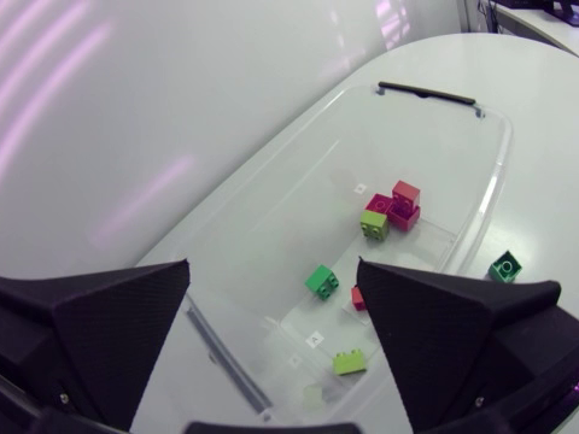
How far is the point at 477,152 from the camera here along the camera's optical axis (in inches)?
8.28

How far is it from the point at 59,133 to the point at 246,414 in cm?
51.1

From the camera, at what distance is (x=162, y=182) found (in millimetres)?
494

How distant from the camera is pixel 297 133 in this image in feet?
0.825

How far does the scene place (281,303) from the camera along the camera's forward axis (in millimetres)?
321

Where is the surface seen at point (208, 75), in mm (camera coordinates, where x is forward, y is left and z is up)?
(451, 152, 267)

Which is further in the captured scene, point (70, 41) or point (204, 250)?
point (70, 41)

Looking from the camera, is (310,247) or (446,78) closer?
(310,247)

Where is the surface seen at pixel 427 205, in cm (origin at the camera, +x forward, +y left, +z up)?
(32.5, -18.0, 1.2)

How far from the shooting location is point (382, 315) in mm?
87

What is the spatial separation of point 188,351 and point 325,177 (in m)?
0.312

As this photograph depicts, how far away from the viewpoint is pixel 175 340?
370 mm

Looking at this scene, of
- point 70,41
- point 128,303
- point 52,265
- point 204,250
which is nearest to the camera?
point 128,303

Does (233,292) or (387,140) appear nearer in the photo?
(233,292)

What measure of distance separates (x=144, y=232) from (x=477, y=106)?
58.7 centimetres

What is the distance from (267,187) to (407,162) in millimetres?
172

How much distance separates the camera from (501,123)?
167mm

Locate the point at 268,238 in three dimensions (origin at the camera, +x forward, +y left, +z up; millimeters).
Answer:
(272, 21, -21)

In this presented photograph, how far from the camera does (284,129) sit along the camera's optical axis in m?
0.603

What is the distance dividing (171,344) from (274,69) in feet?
1.865

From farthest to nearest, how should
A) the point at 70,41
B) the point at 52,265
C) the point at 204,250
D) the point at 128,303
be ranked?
the point at 52,265 → the point at 70,41 → the point at 204,250 → the point at 128,303

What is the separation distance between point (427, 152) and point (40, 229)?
2.087ft

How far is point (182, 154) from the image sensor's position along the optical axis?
1.628 ft
